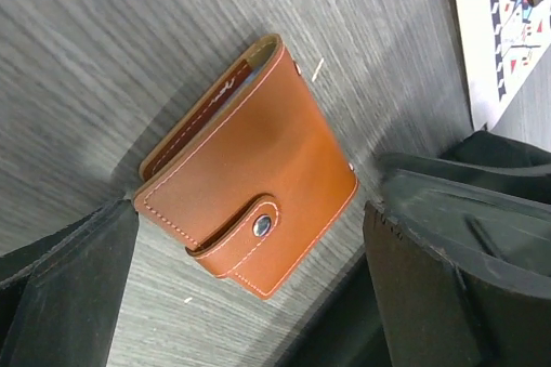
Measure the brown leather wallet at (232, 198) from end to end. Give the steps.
Real size ≈ 7.9 cm
Edges: (187, 251), (316, 103)
Size in pixels = √((316 − 187)² + (251 − 103)²) = 196 px
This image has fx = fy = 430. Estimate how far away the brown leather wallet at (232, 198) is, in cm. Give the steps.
Distance = focal length × real size / size in pixels = 430 × 7.9 / 196 = 17.3 cm
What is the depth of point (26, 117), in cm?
11.9
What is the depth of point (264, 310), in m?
0.235
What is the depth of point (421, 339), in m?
0.097
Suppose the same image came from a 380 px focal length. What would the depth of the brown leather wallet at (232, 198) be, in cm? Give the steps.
Distance = focal length × real size / size in pixels = 380 × 7.9 / 196 = 15.3 cm
